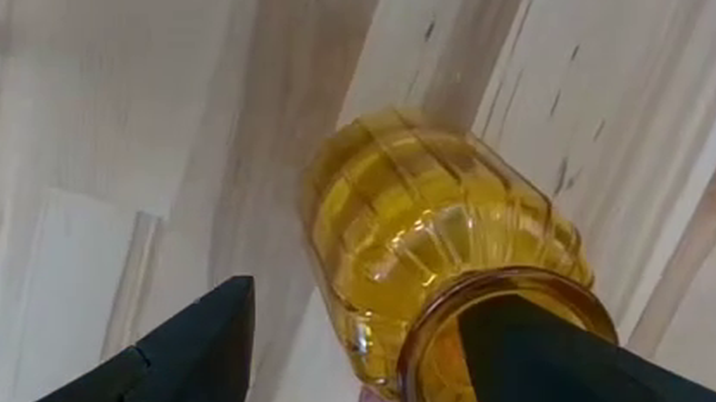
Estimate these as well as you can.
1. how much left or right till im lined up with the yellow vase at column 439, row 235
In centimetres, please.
1.4cm to the right
